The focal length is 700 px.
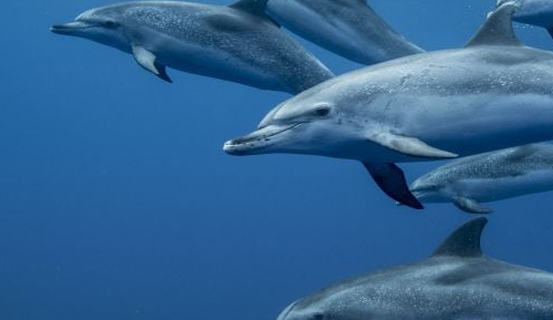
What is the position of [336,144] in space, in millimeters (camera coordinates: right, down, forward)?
(405, -105, 4640)

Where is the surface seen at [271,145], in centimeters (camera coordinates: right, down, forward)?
(-2, -10, 448)

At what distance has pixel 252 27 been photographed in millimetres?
6409

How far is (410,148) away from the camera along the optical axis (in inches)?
167

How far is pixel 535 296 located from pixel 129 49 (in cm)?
437

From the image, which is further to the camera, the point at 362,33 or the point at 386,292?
the point at 362,33

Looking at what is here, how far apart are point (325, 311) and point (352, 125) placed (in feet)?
6.13

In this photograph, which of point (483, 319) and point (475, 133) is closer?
point (475, 133)

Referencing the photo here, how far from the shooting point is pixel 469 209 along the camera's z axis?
22.9 feet

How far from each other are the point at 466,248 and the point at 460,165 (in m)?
1.87

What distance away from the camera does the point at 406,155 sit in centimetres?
426

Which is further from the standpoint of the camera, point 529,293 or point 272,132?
point 529,293

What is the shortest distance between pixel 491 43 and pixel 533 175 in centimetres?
278

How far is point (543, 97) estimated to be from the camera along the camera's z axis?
180 inches

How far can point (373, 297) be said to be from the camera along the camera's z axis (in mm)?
5672

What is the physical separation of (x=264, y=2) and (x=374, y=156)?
7.26ft

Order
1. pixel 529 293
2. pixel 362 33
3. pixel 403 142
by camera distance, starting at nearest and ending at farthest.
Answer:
pixel 403 142 < pixel 529 293 < pixel 362 33

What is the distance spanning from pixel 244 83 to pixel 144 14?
1.12 m

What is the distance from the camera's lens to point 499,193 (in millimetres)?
7633

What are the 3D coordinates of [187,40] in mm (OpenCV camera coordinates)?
(-799, -1097, 6489)

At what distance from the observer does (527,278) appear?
5453mm

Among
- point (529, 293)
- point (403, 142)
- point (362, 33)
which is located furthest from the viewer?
point (362, 33)

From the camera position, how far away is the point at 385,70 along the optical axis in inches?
188
